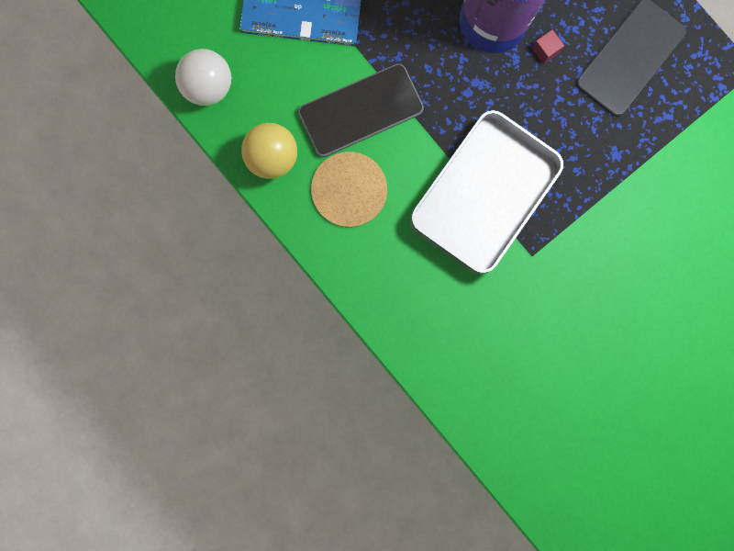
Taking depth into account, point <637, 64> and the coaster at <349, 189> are 40 centimetres apart.
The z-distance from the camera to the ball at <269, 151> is 99 centimetres.
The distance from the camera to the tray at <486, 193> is 106 centimetres.
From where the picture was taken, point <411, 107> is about 106 centimetres away.
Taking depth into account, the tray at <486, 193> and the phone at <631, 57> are 26 centimetres apart.
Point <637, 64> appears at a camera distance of 108 centimetres.
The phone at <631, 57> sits 108 centimetres from the camera.
